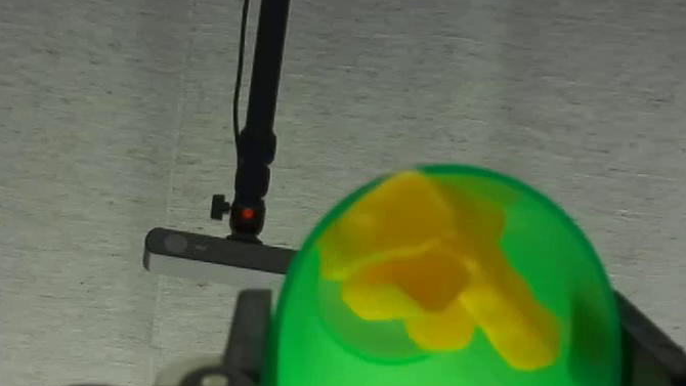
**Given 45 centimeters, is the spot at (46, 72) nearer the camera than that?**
No.

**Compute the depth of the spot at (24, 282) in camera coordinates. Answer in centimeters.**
108.0 centimeters from the camera.

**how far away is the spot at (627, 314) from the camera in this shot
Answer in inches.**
Close to 5.7 inches.

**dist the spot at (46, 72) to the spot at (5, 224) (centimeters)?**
Looks like 23.4 centimeters.

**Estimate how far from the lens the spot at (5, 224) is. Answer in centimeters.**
The camera is 107.7 centimeters from the spot at (5, 224).

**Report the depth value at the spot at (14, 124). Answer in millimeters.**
About 1074 millimeters.

